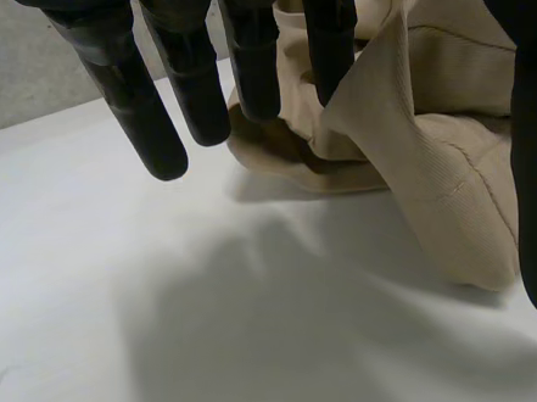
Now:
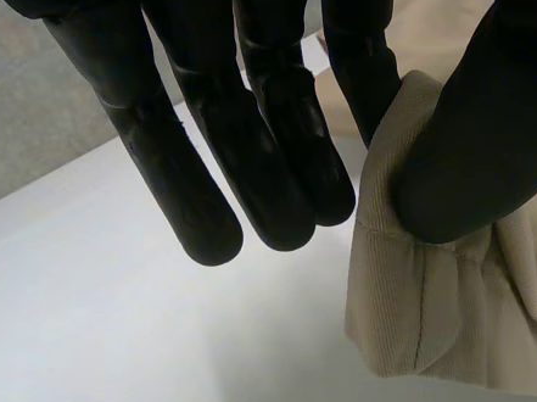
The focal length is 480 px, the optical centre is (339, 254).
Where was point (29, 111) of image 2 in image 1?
out of view
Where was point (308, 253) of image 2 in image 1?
out of view
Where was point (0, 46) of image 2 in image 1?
out of view
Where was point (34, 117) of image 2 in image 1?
out of view
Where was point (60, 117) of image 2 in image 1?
out of view
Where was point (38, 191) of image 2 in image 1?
out of view
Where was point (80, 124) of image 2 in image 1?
out of view
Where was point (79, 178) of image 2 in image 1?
out of view
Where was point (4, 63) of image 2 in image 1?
out of view
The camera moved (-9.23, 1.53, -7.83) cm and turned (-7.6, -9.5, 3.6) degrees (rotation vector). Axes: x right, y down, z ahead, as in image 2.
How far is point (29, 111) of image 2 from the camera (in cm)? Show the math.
Same point in image 1: out of view, so can't triangulate
Depth ~ 60.1 cm
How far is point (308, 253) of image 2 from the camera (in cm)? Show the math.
Same point in image 1: out of view, so can't triangulate
Depth ~ 28.4 cm
